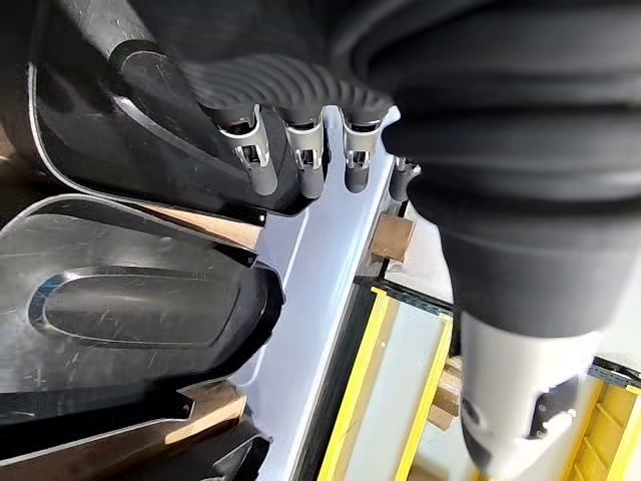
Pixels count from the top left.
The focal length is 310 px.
- greater camera distance (the spot at (423, 47), the spot at (128, 326)): The spot at (128, 326).
- greater camera distance (the spot at (104, 347), the spot at (279, 386)): The spot at (279, 386).
- greater camera distance (the spot at (111, 333), the spot at (391, 125)): The spot at (111, 333).
- the spot at (391, 125) distance from the spot at (279, 386): 16.2 inches.
- the spot at (104, 347) / the spot at (128, 326) distance: 0.8 inches.
- depth of the spot at (110, 312): 9.3 inches.
- the spot at (110, 312) distance from the spot at (423, 47): 10.6 inches.
